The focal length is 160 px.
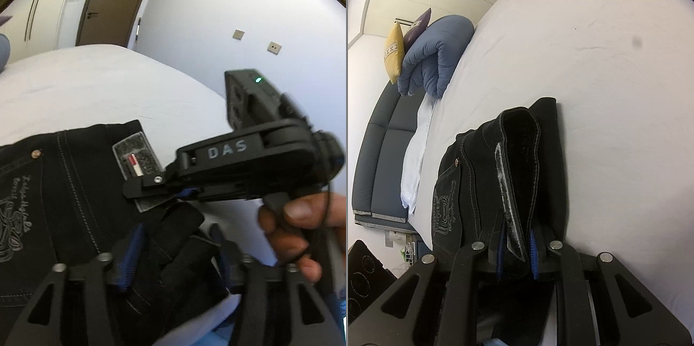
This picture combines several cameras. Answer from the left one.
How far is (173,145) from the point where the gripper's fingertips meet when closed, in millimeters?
151

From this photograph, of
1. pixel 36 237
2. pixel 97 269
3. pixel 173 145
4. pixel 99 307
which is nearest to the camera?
pixel 99 307

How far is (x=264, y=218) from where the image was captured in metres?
0.11

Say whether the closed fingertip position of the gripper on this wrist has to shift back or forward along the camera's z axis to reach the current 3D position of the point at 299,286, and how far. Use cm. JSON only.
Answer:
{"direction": "back", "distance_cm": 8.2}

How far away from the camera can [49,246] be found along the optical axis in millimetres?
101

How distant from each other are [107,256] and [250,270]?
0.237 feet

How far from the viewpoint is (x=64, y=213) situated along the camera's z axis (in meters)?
0.13

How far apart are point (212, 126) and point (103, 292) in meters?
0.34

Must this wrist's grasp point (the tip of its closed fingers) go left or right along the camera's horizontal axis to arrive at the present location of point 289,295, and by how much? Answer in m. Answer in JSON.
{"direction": "right", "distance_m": 0.049}

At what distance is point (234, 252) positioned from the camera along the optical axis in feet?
0.28

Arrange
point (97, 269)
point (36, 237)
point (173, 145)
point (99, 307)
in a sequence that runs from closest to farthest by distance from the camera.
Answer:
point (99, 307)
point (97, 269)
point (36, 237)
point (173, 145)

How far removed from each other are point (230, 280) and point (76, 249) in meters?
0.12

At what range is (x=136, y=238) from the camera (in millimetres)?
95

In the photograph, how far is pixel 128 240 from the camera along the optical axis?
0.09m

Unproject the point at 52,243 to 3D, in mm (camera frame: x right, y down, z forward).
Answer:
(-102, 57, 104)

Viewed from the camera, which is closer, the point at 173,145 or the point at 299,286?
the point at 299,286

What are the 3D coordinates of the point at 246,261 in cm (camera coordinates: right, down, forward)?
(3.9, 4.6, 7.2)

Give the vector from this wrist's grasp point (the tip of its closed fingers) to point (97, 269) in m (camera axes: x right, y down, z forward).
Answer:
(-0.036, 0.002, -0.067)

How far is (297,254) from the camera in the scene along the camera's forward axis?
0.273 ft

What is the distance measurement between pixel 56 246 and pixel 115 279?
8.5cm

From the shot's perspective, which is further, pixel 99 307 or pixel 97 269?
pixel 97 269

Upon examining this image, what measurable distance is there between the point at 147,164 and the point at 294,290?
0.17 m

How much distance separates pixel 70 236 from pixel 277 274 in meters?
0.15

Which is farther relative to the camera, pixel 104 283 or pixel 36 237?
pixel 36 237

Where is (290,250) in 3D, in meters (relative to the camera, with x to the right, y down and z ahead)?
(0.084, 0.054, 0.088)

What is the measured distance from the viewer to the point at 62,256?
0.10 meters

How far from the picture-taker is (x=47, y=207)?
0.12 meters
